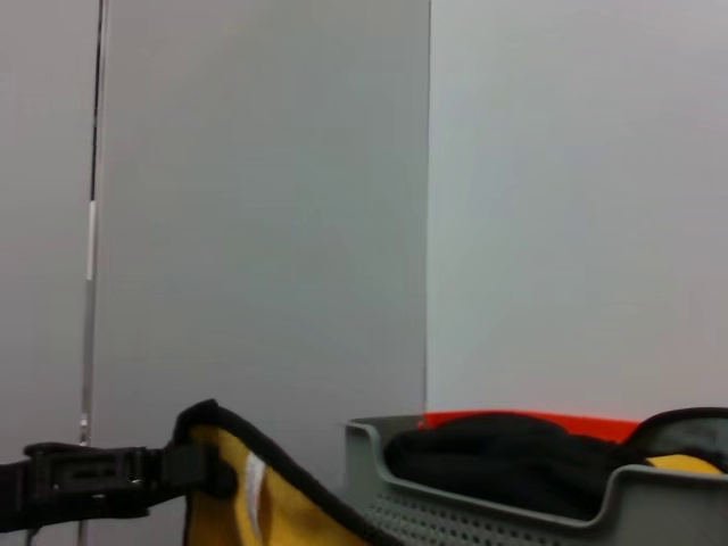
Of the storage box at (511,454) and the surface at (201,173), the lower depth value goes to the storage box at (511,454).
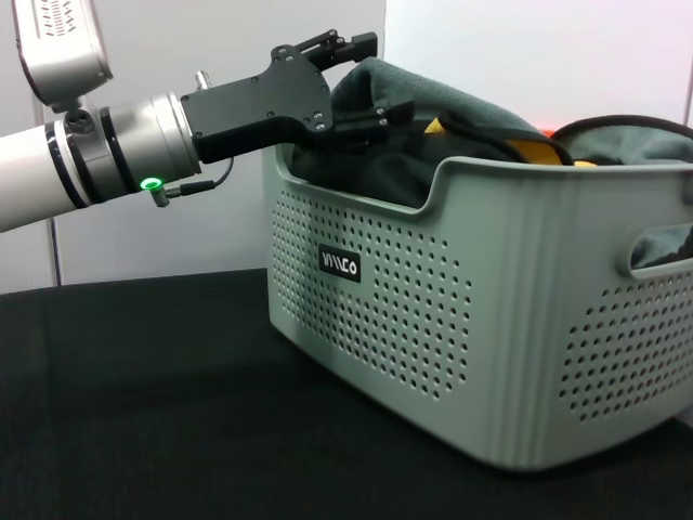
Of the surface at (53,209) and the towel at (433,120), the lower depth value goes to the surface at (53,209).
